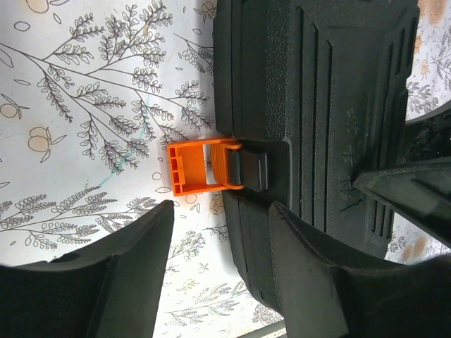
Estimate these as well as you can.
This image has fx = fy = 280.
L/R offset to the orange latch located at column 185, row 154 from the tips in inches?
left by 1.0
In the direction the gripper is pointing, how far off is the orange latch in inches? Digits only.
1.9
